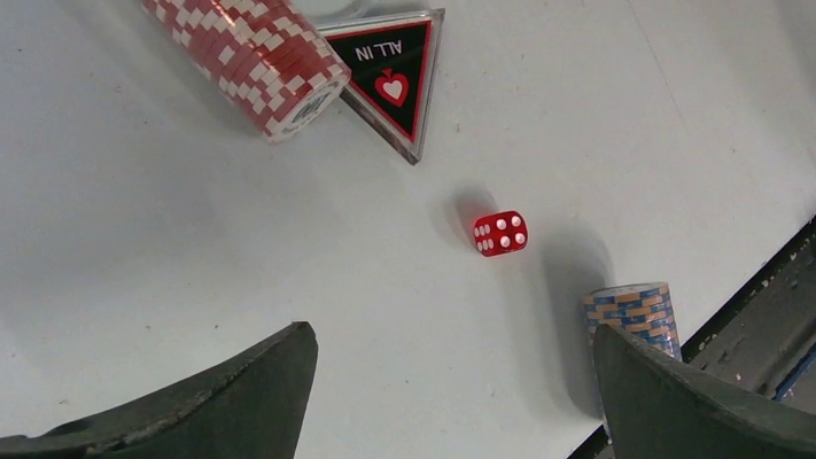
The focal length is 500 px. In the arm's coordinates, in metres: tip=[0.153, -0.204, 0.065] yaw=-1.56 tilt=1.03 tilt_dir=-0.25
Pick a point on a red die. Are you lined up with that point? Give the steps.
Red die: at (499, 228)
Going straight down, the gripper lands at: (392, 332)
Error right in the image ≈ 0.042 m
Error up in the image ≈ 0.045 m
Image right, in the arm's axes = (cos(yaw), sin(yaw)) = (cos(-1.56), sin(-1.56)) = (0.011, -1.000)
Image up, in the arm's axes = (-sin(yaw), cos(yaw)) = (1.000, 0.011)
Move = error right × image right + error up × image up = 0.042 × (0.011, -1.000) + 0.045 × (1.000, 0.011) = (0.045, -0.042) m
Target = tip + move = (0.153, -0.204) + (0.045, -0.042) = (0.198, -0.246) m
Length of the move = √(0.045² + (-0.042)²) = 0.062 m
Lined up (within 0.02 m)? 0.062 ≥ 0.02, so no
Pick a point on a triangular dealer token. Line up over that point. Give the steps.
Triangular dealer token: at (385, 45)
Going straight down, the gripper lands at: (392, 332)
Error right in the image ≈ -0.008 m
Error up in the image ≈ 0.120 m
Image right, in the arm's axes = (cos(yaw), sin(yaw)) = (cos(-1.56), sin(-1.56)) = (0.011, -1.000)
Image up, in the arm's axes = (-sin(yaw), cos(yaw)) = (1.000, 0.011)
Move = error right × image right + error up × image up = -0.008 × (0.011, -1.000) + 0.120 × (1.000, 0.011) = (0.120, 0.009) m
Target = tip + move = (0.153, -0.204) + (0.120, 0.009) = (0.273, -0.195) m
Length of the move = √(0.120² + 0.009²) = 0.120 m
Lined up already (within 0.02 m)? 0.120 ≥ 0.02, so no
